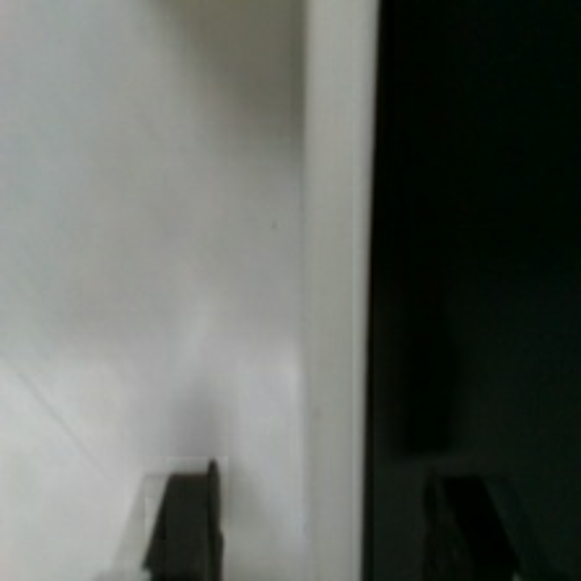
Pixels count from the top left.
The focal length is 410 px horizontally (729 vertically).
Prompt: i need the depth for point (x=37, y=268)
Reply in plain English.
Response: Somewhere near 7.7 cm.

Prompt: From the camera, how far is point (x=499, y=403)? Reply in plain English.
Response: Estimated at 8.2 cm.

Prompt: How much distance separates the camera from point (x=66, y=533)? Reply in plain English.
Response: Close to 9.2 cm.

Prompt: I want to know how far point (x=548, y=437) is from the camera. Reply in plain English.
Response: 8.4 cm from the camera.

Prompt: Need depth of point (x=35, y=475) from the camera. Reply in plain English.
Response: The camera is 8.8 cm from point (x=35, y=475).

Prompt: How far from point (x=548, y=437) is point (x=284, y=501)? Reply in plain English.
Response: I'd say 5.6 cm.

